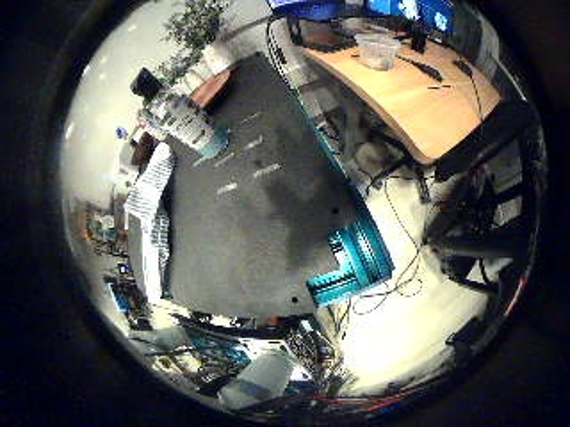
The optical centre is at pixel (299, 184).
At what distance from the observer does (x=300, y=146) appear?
0.667 feet

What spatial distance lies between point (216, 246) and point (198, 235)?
5.4 cm

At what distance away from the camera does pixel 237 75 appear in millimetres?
377

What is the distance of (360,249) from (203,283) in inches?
10.71

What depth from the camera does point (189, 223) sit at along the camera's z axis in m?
0.209

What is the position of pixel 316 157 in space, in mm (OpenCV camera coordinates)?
(17, -34, 191)

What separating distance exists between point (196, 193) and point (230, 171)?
9.9 centimetres

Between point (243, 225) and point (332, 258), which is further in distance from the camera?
point (243, 225)

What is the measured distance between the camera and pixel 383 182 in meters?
0.939

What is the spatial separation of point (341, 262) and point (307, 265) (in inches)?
1.76

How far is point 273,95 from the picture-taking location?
0.269 meters

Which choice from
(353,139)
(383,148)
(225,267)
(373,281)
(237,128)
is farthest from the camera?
(383,148)

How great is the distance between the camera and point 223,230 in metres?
0.186

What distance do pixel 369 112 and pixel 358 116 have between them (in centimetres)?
72.2

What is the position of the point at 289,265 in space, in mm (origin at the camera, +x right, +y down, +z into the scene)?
(-19, 108, 150)

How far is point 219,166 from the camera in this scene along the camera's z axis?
23.3 centimetres

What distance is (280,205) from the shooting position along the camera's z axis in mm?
179

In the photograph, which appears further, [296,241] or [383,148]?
[383,148]

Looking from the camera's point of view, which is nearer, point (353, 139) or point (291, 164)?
point (291, 164)

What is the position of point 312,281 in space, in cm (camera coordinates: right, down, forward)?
(1.1, 13.4, 15.0)

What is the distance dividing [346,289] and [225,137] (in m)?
0.329

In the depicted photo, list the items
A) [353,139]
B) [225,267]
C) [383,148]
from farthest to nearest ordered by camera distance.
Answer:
[383,148] > [353,139] > [225,267]

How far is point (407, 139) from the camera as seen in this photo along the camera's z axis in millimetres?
191
